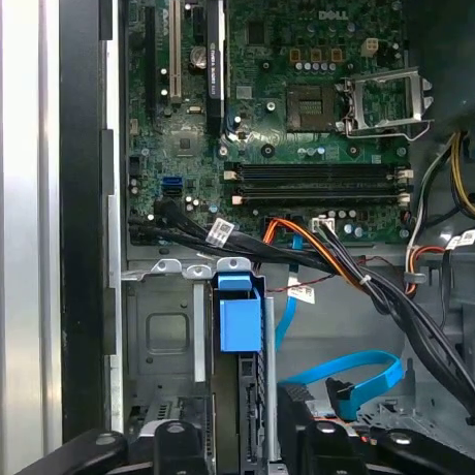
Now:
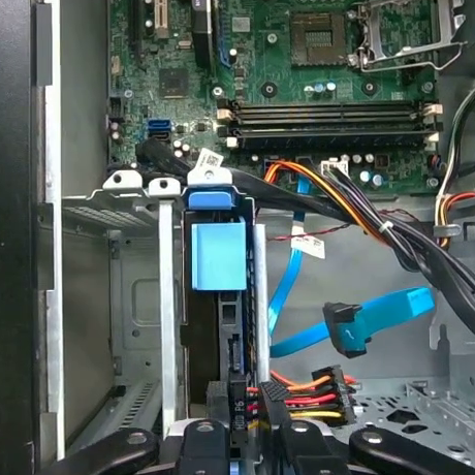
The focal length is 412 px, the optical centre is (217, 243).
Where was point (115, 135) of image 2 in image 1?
[134, 190]
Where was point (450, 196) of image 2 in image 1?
[418, 248]
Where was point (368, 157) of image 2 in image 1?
[351, 213]
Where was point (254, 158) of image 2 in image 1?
[255, 212]
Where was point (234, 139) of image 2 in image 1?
[239, 198]
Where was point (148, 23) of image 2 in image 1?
[163, 91]
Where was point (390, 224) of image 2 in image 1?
[369, 277]
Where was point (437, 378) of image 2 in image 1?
[406, 396]
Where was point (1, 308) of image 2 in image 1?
[77, 371]
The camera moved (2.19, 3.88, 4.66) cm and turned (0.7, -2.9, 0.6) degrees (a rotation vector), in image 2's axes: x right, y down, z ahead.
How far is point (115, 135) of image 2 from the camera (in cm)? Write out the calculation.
Match in image 1: (134, 190)
Lens distortion: small
Without the rotation = (134, 190) rotated by (-0.7, 2.9, -0.6) degrees = (155, 196)
Disparity in y = 196 - 135 = 61 px
Pixels from centre = 196 - 243 = -47 px
Depth = (focal length * move down - pixels from centre * move ahead) / disparity = (412 * 3.88 - (-47) * 4.66) / 61 = (1598.56 - (-219.02)) / 61 = 1817.58 / 61 = 29.8 cm
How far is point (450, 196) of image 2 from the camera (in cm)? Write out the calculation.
Match in image 1: (418, 248)
Lens distortion: small
Without the rotation = (418, 248) rotated by (-0.7, 2.9, -0.6) degrees = (445, 251)
Disparity in y = 251 - 196 = 55 px
Pixels from centre = 251 - 243 = 8 px
Depth = (focal length * move down - pixels from centre * move ahead) / disparity = (412 * 3.88 - 8 * 4.66) / 55 = (1598.56 - 37.28) / 55 = 1561.28 / 55 = 28.4 cm
